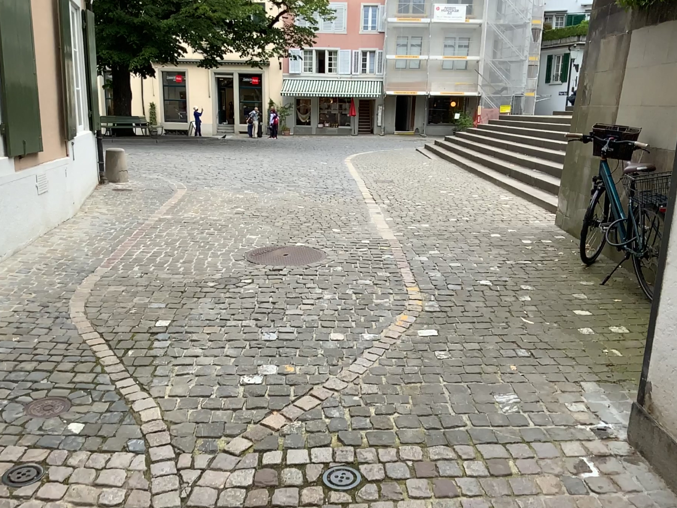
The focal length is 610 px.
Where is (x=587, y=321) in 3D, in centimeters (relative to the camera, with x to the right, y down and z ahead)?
(156, 43, 386)

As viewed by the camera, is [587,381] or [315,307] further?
[315,307]

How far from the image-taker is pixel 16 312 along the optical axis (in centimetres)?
382

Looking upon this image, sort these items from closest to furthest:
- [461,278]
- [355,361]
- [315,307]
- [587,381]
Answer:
[587,381] → [355,361] → [315,307] → [461,278]

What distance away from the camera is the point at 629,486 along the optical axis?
223 cm

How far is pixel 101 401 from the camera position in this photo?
9.21ft

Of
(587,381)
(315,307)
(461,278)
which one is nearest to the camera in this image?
(587,381)

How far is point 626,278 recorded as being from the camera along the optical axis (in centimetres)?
476

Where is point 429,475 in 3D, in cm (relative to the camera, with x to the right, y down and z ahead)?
(35, 84, 231)

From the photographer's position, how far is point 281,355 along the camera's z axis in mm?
3379

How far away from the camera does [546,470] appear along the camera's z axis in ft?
7.65

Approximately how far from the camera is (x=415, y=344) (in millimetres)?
3549

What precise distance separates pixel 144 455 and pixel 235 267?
262 cm

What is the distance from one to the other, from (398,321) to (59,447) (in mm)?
2139

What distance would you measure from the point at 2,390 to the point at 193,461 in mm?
1128

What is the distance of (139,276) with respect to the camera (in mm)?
4645

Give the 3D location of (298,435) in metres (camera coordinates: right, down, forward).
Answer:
(-0.17, 0.78, 2.60)

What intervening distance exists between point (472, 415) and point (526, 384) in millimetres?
444

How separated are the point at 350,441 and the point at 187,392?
869 mm

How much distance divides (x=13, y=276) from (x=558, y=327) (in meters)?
3.91

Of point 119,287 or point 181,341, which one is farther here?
point 119,287

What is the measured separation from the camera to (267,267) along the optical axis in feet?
16.3
